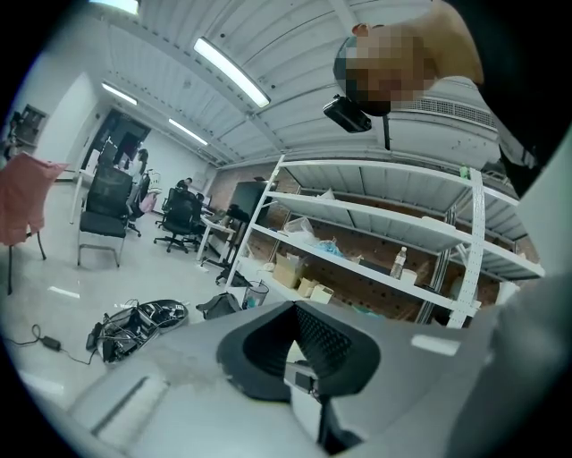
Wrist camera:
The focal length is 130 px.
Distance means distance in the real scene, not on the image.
The spot at pixel (328, 119) and the spot at pixel (305, 284) sit about 2.16 metres from each other.
The estimated depth of the spot at pixel (258, 290) from the camera is 1.23 metres.
Relative to the camera, the spot at pixel (189, 128) sits at a depth of 2.47 metres.
Along the optical axis, the spot at pixel (192, 235) is offset behind the spot at pixel (305, 284) by 1.71 metres.
